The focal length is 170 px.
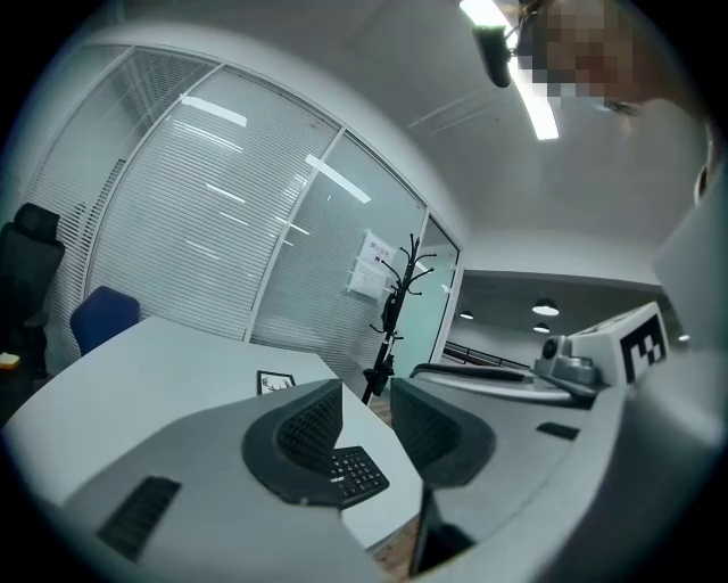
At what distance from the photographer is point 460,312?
5735mm

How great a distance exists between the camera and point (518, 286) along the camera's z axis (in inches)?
156.38

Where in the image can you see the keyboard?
(355, 471)

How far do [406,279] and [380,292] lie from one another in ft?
0.952

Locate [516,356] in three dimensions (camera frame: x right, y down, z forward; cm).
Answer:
(475.0, 195.3, 408.2)

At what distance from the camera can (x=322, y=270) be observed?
1076 millimetres

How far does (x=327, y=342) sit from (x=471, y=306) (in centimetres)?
596.7

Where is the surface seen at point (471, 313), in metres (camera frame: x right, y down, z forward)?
(3.801, 0.688, 5.457)

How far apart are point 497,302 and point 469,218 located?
4.186m

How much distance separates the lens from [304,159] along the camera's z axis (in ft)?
2.933

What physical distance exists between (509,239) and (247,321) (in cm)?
287.5

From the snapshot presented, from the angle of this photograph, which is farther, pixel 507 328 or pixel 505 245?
pixel 507 328

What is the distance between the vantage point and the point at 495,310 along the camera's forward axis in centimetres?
486.8

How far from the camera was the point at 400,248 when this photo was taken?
1.302 m

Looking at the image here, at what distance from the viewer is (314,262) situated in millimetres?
1042

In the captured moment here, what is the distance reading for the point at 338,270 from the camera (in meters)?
1.140

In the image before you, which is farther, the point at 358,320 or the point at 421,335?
the point at 421,335

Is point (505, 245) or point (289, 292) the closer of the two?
point (289, 292)
